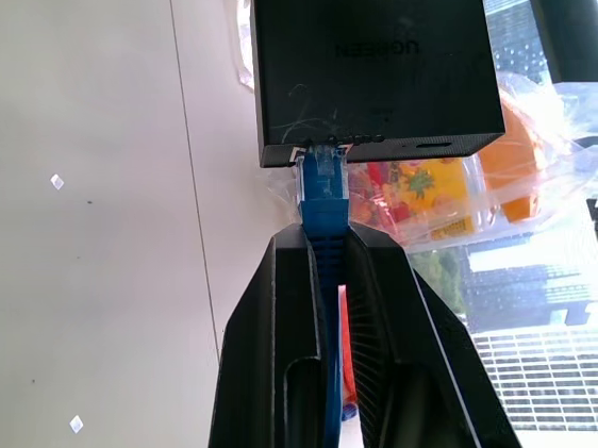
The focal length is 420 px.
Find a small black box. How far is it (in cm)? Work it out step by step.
Location: (371, 57)
Edges: (254, 70), (491, 57)
Apparent size = sqrt((491 - 254)^2 + (70 - 57)^2) = 237 px
Real size: about 5.5 cm
Distance from the camera = focal length * real size / apparent size = 420 * 5.5 / 237 = 9.7 cm
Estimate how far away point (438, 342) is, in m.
0.06
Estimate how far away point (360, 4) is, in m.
0.10
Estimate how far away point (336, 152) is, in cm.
9.5
